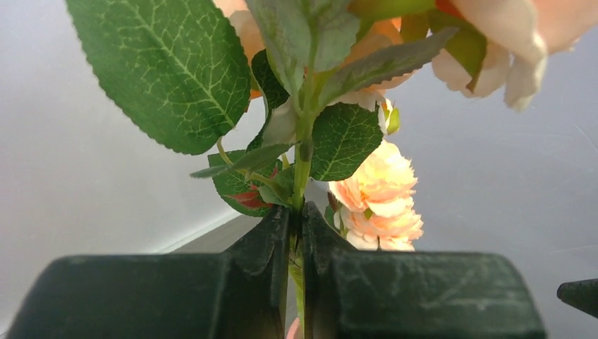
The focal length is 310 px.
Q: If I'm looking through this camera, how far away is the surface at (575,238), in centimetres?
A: About 48.7 cm.
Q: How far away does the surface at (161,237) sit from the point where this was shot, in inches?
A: About 25.9 in.
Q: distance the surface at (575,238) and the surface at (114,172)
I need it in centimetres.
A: About 77.7 cm.
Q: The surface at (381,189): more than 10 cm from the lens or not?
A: Yes.
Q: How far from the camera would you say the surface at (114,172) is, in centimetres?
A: About 52.7 cm.
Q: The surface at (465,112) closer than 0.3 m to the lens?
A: No.
